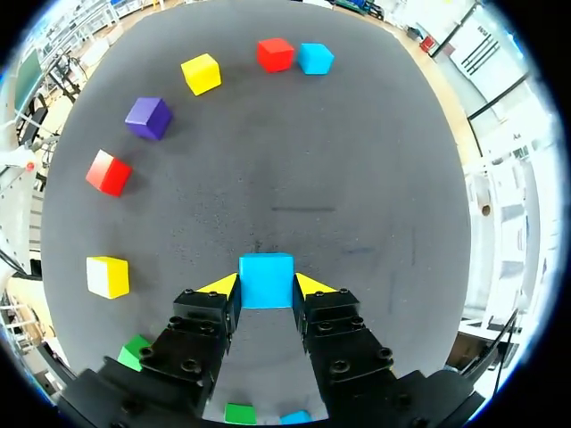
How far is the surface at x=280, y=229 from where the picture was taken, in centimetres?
14.6

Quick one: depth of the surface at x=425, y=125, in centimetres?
19.2

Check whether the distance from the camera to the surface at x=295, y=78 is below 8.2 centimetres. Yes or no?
no

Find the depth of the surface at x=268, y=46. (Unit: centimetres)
14.6

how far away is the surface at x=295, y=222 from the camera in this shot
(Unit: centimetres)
14.8

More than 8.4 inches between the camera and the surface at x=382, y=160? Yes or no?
no

